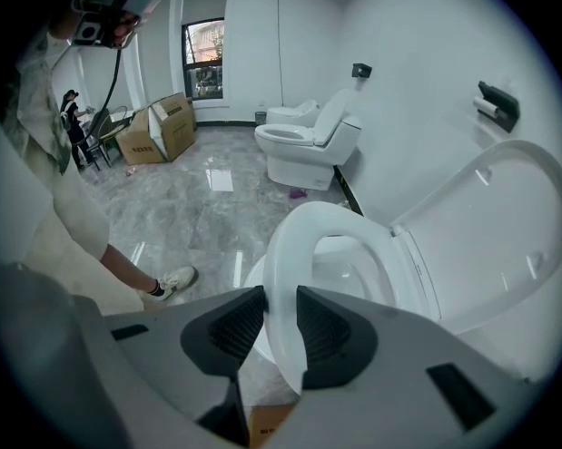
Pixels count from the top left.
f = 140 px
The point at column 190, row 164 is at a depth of 1246 millimetres.
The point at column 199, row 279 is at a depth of 675 millimetres.
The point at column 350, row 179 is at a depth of 1173 millimetres.
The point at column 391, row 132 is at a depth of 651 millimetres.
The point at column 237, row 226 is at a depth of 902 millimetres.
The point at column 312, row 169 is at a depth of 1085 millimetres.
